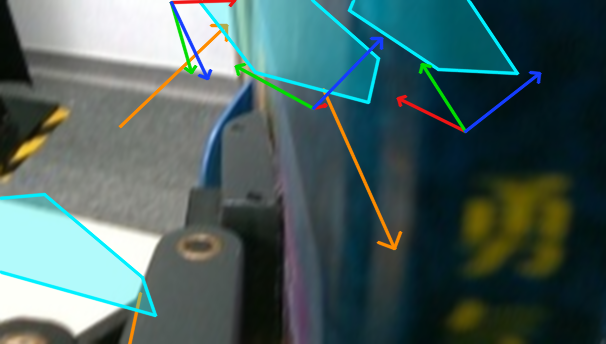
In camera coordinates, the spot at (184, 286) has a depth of 0.07 m.
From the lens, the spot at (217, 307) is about 0.07 m away.
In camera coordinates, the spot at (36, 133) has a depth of 1.57 m.
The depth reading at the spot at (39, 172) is 1.46 m.
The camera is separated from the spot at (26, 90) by 1.73 m.
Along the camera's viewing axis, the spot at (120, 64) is 1.73 m out.
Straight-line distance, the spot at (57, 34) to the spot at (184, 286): 1.88 m.
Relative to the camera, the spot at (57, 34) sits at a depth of 1.71 m.
